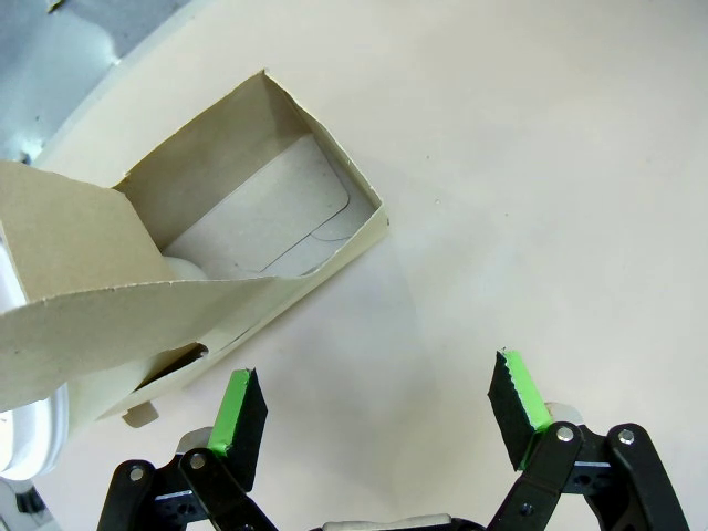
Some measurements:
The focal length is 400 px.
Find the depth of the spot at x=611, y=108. 0.226 m
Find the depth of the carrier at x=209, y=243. 0.262 m
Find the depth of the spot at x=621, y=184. 0.223 m
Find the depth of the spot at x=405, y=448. 0.234 m
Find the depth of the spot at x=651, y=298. 0.215 m
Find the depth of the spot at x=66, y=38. 0.306 m
